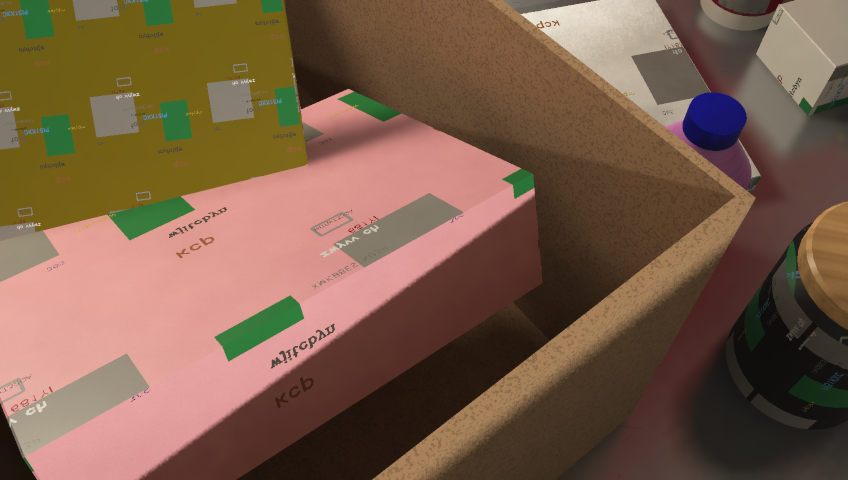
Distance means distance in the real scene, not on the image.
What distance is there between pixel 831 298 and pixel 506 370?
0.19 metres

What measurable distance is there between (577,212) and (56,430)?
0.24 metres

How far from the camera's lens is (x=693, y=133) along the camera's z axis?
0.42 meters

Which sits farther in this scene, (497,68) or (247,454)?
(497,68)

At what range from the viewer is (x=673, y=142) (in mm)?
303

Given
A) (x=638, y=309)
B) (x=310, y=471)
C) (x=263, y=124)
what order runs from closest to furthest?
(x=638, y=309)
(x=263, y=124)
(x=310, y=471)

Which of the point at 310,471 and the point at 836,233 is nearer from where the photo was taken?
the point at 836,233

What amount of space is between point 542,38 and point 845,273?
189 millimetres

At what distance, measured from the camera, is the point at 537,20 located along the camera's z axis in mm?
637

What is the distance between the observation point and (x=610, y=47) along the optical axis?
619 mm

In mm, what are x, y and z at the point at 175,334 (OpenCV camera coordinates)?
(-90, 34, 285)

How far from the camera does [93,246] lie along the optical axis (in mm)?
345

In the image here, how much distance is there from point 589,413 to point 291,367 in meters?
0.15

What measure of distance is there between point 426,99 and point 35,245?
0.715ft

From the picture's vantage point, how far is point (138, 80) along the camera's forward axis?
0.36 metres

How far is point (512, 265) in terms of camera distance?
35.4 cm

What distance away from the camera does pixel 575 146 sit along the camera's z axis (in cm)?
35.6

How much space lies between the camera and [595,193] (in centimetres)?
36.4

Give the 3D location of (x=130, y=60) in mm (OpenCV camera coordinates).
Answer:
(-135, -83, 363)

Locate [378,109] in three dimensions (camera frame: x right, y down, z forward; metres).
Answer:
(-0.024, -0.069, 0.416)

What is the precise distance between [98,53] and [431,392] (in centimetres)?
26.3

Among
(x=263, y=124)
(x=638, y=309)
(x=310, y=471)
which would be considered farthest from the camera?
(x=310, y=471)

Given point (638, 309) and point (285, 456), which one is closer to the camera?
point (638, 309)
